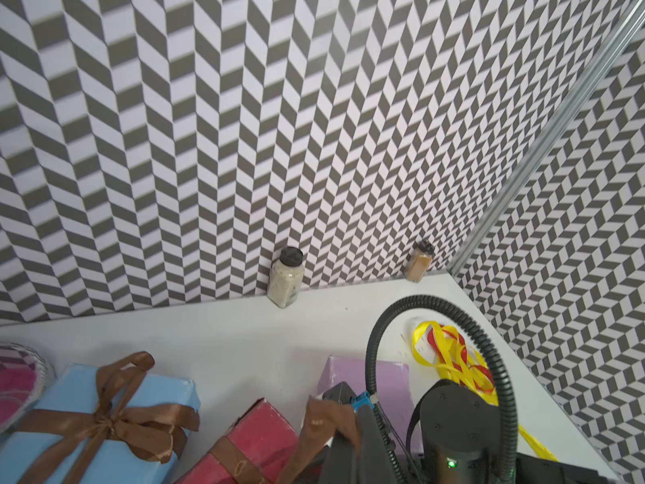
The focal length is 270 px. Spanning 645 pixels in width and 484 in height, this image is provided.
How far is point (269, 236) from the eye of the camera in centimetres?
53.4

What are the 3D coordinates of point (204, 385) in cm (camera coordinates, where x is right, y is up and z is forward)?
(-18.2, -20.9, 41.8)

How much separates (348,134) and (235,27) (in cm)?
21.4

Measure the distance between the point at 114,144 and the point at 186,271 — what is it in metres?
0.225

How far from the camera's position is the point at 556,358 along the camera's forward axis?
2.116 ft

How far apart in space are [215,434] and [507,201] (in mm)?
846

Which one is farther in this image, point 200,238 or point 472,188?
point 472,188

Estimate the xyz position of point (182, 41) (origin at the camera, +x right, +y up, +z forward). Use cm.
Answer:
(-15.4, 20.6, 31.4)

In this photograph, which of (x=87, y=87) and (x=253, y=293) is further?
(x=253, y=293)

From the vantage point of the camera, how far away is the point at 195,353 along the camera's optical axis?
0.452 m

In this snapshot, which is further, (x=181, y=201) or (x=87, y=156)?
(x=181, y=201)

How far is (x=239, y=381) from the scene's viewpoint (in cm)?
43.4

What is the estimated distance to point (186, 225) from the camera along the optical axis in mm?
460

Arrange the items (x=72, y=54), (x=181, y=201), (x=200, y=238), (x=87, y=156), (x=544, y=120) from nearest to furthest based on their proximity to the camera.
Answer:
1. (x=72, y=54)
2. (x=87, y=156)
3. (x=181, y=201)
4. (x=200, y=238)
5. (x=544, y=120)

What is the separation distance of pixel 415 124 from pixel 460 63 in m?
0.108

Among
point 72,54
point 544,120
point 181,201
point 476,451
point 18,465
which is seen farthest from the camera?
point 544,120

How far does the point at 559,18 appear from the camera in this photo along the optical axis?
18.80 inches

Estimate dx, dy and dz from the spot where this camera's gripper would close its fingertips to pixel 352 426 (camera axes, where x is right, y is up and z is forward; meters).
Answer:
(0.005, 0.003, -0.016)

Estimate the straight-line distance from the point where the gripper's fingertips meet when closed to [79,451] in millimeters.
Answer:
327

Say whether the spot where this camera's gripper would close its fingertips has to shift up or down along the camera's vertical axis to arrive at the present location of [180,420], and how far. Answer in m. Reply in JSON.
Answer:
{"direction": "down", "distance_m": 0.137}

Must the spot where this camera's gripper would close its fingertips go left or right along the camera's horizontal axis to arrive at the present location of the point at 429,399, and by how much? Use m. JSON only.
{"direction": "right", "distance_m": 0.081}

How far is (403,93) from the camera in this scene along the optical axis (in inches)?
18.04

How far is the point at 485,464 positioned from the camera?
0.613 feet

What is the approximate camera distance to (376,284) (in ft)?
2.423

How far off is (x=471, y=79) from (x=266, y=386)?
2.016 ft

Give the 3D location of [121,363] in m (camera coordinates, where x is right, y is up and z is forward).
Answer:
(-0.243, -0.139, 0.333)

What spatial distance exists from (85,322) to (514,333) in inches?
38.38
